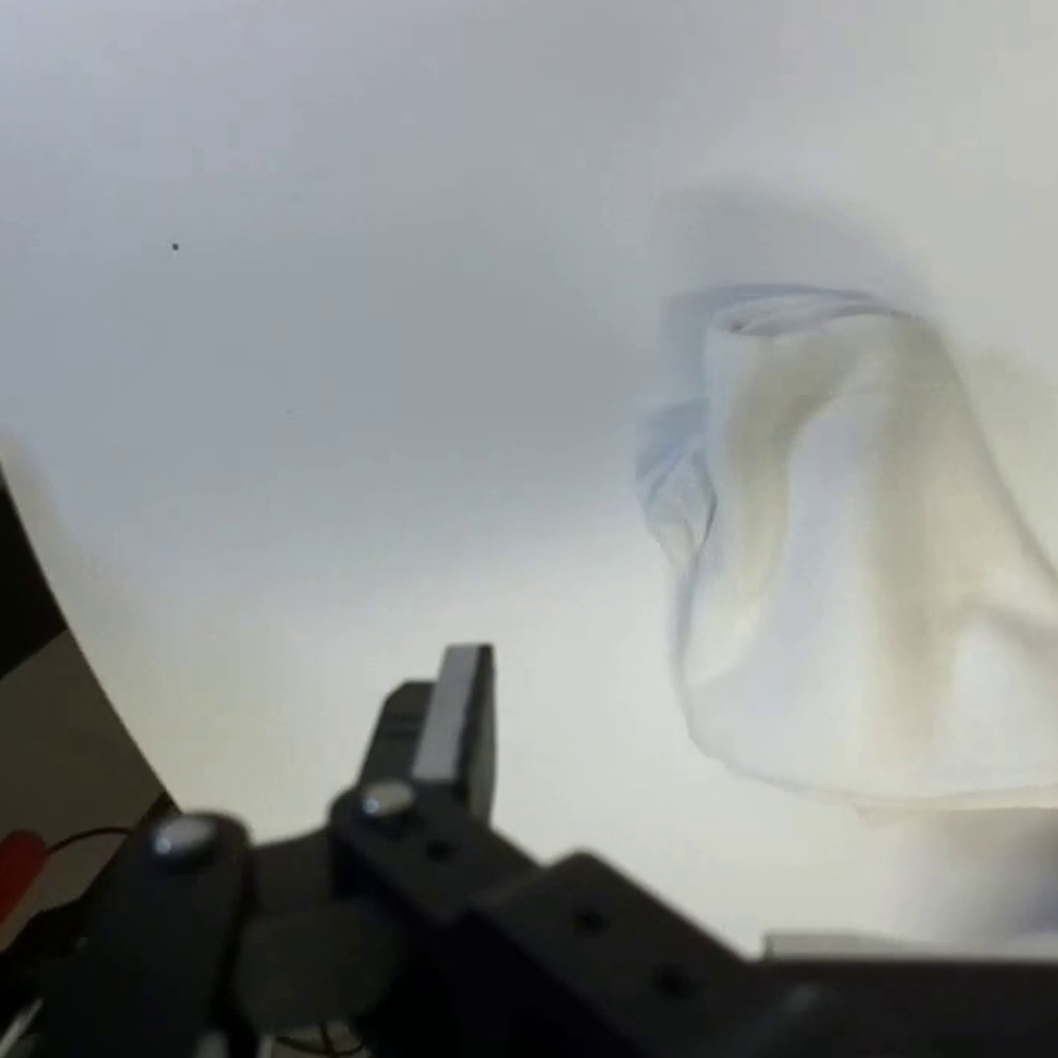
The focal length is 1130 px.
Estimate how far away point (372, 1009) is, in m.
0.11
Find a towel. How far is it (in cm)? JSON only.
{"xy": [890, 676], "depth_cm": 35.1}
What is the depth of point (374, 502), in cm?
38.0
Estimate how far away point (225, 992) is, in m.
0.09
